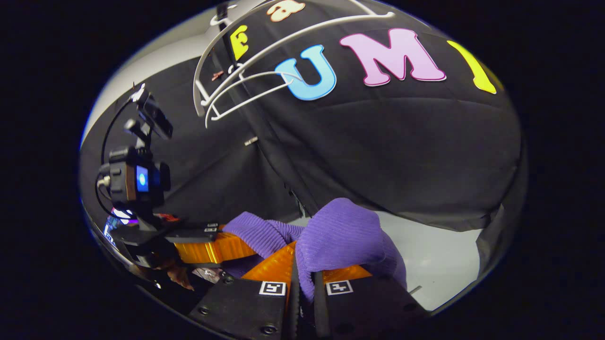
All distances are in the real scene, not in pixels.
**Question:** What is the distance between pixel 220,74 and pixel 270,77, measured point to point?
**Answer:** 50.6 cm

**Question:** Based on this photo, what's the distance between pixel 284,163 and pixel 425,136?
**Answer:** 89.2 cm

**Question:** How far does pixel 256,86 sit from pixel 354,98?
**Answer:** 58.0 cm

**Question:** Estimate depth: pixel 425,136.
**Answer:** 41.5 cm

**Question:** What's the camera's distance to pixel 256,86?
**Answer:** 72.1 cm

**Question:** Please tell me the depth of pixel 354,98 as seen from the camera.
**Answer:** 50.1 cm

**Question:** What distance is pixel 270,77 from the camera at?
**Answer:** 62.6 cm

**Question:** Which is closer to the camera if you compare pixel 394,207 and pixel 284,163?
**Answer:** pixel 394,207

